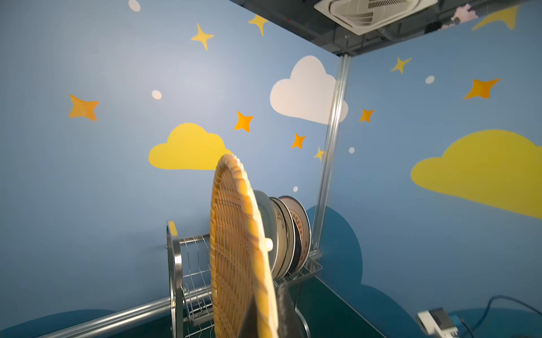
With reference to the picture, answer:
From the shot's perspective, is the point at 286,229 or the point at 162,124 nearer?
the point at 286,229

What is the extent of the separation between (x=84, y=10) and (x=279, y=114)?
52.1cm

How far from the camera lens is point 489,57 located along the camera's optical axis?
47.3 centimetres

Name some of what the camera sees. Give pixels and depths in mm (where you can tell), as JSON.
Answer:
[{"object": "plate", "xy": [265, 220]}, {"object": "racked plates", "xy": [281, 234], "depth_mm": 394}]

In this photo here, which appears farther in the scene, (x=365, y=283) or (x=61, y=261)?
(x=365, y=283)

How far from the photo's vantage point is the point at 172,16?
457 mm

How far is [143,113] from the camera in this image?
477 mm

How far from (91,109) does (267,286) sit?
56.5 cm

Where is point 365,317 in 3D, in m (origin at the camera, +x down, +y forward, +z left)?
(0.502, 0.756, -0.394)

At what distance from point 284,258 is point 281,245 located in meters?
0.030

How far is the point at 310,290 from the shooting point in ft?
2.663

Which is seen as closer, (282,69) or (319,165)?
(282,69)

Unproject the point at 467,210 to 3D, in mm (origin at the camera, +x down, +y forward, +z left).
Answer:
(68, 516, -547)

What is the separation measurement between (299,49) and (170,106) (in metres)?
0.473

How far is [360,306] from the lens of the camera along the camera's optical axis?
0.770 meters

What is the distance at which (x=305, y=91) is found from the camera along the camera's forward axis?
0.718 metres

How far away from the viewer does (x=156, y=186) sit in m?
0.536

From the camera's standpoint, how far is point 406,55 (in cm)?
61.1
